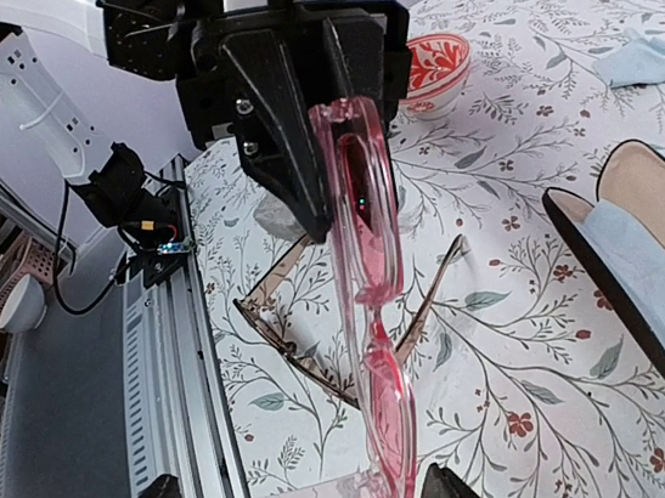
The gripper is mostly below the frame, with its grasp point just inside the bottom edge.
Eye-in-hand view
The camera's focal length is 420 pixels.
For the arm to point straight at the pale blue cloth at (x=649, y=275), its up/down shift in the gripper's own frame is 1.4 cm up.
To center on the pale blue cloth at (x=649, y=275), the arm must translate right.
